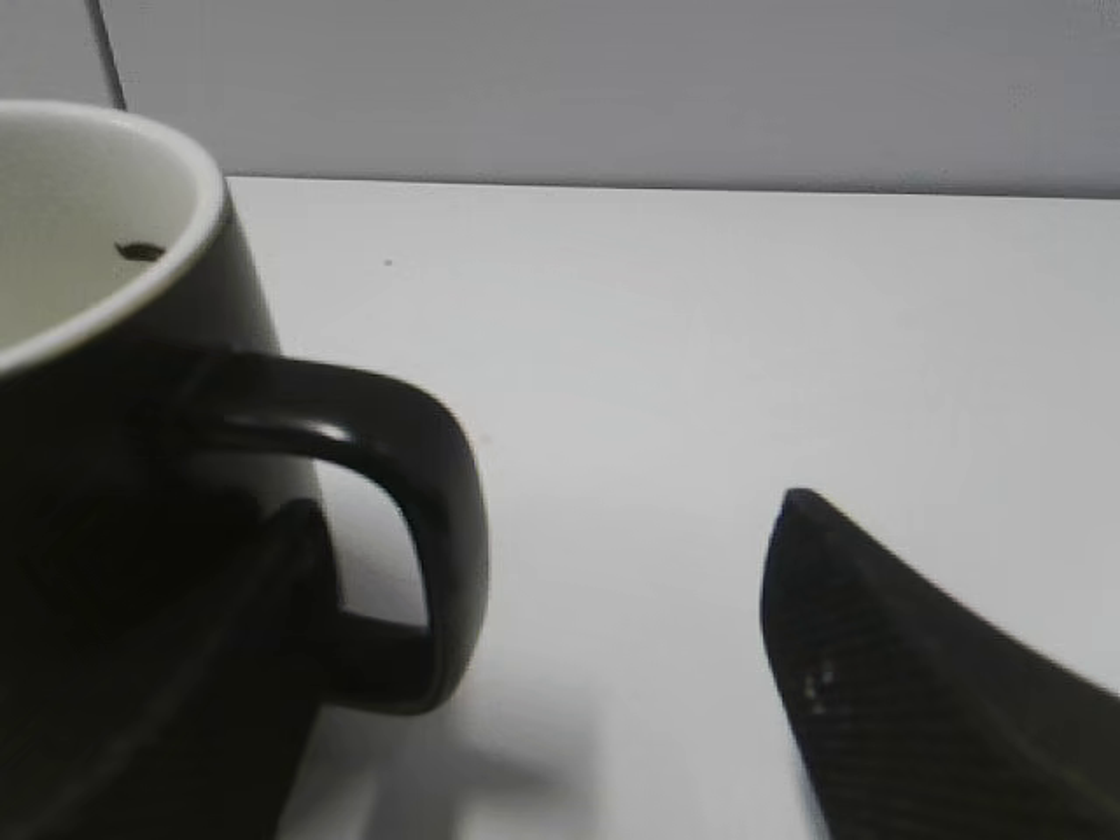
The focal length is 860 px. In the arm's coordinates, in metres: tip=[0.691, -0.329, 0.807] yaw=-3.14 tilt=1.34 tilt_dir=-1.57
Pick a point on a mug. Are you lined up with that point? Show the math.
Mug: pixel (105, 403)
Where the gripper would land if lowered vertically: (553, 711)
Gap right in the picture ≈ -0.045 m
Gap up in the picture ≈ -0.012 m (measured in the arm's xy plane; from this camera angle, the point appears above the landing spot)
Picture right, in the arm's axes = (cos(yaw), sin(yaw)) = (cos(-3.14), sin(-3.14)) = (-1.000, -0.002)
Picture up, in the arm's axes = (-sin(yaw), cos(yaw)) = (0.002, -1.000)
Move = gap right · picture right + gap up · picture up = -0.045 · (-1.000, -0.002) + (-0.012) · (0.002, -1.000) = (0.045, 0.012) m
New position = tip + move = (0.691, -0.329) + (0.045, 0.012) = (0.736, -0.317) m
Length of the move = √(0.045² + 0.012²) = 0.047 m
Lined up (within 0.02 m)? 0.047 ≥ 0.02, so no
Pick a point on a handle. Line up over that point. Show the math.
Handle: pixel (422, 527)
Where the gripper would land if lowered vertically: (553, 711)
Gap right in the picture ≈ -0.015 m
Gap up in the picture ≈ -0.015 m (measured in the arm's xy plane; from this camera angle, the point appears above the landing spot)
Picture right, in the arm's axes = (cos(yaw), sin(yaw)) = (cos(-3.14), sin(-3.14)) = (-1.000, -0.002)
Picture up, in the arm's axes = (-sin(yaw), cos(yaw)) = (0.002, -1.000)
Move = gap right · picture right + gap up · picture up = -0.015 · (-1.000, -0.002) + (-0.015) · (0.002, -1.000) = (0.015, 0.015) m
New position = tip + move = (0.691, -0.329) + (0.015, 0.015) = (0.706, -0.314) m
Length of the move = √(0.015² + 0.015²) = 0.021 m
Lined up to begin with (within 0.02 m)? 0.021 ≥ 0.02, so no
